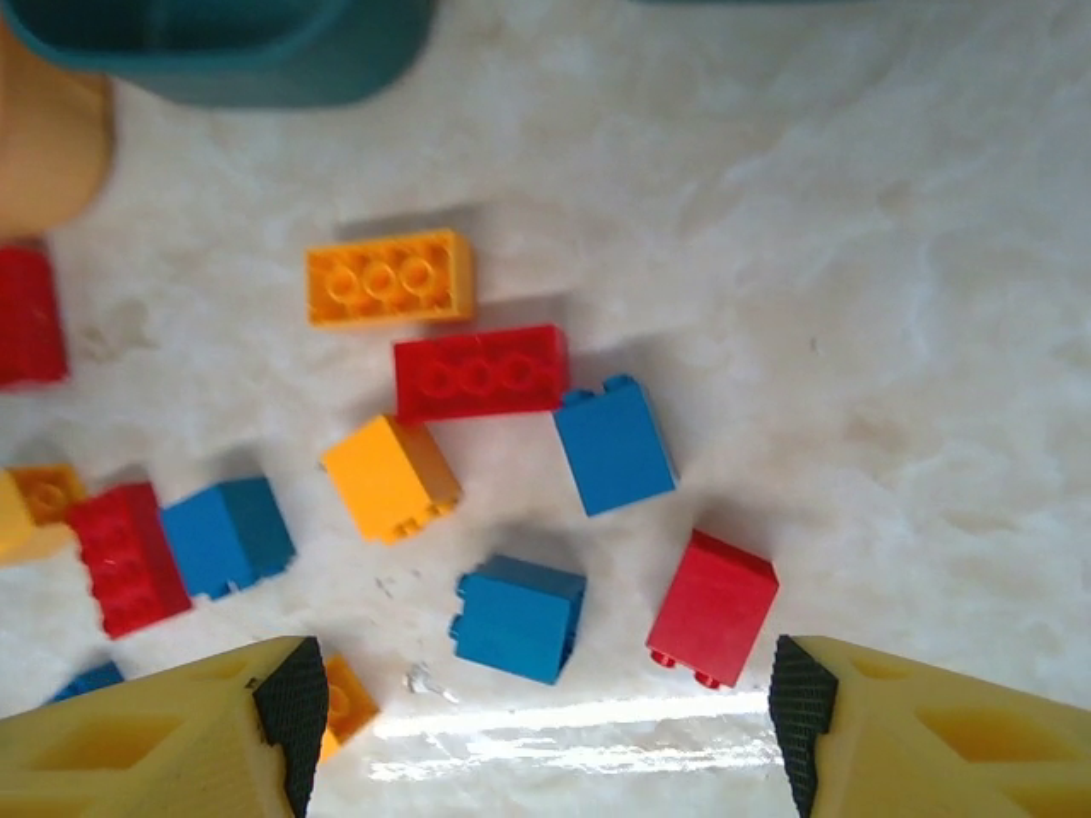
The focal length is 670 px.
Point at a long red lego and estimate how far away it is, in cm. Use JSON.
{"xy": [718, 604], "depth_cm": 21.9}
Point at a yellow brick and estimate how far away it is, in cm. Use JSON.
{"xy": [392, 476], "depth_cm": 24.7}
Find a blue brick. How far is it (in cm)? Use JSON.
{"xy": [607, 430], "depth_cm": 22.7}
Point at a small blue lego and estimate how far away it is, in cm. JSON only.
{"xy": [517, 622], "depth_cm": 23.4}
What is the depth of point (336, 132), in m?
0.29
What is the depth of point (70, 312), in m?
0.32
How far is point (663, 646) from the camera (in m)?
0.22
